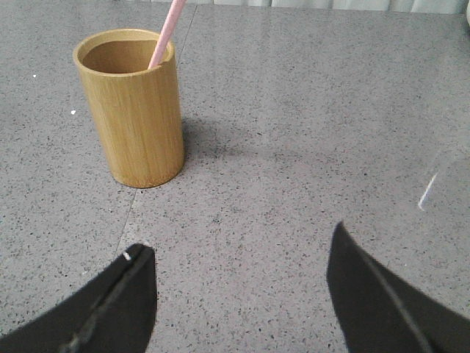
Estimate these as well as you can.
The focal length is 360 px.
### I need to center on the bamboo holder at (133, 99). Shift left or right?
Going by the photo, left.

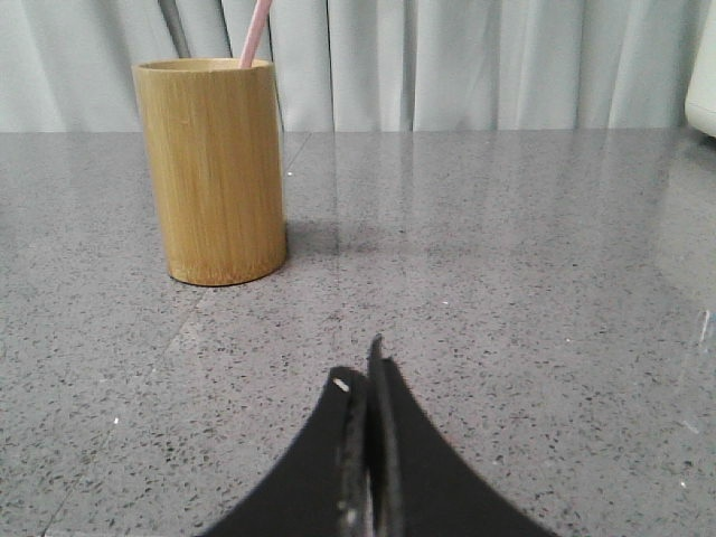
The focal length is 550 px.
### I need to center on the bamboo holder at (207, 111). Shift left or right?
Going by the photo, left.

